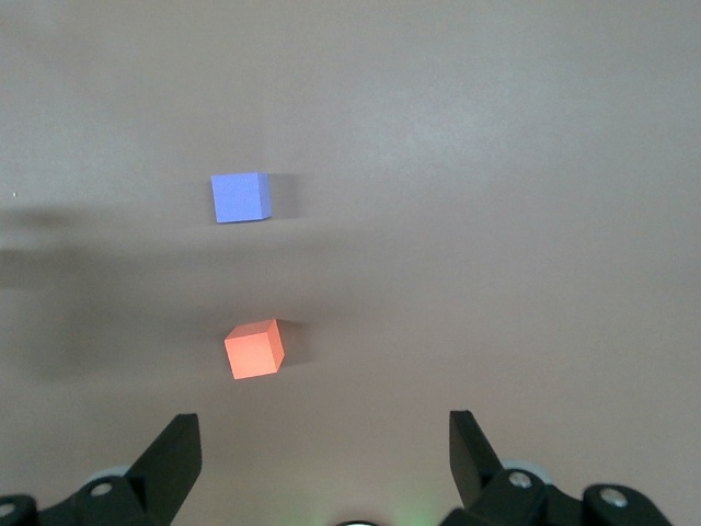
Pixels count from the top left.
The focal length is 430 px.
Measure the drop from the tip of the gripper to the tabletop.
45.2 centimetres
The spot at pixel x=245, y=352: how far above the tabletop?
6.2 centimetres
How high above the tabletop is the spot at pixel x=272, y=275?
0.0 centimetres
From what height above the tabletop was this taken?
59.9 centimetres
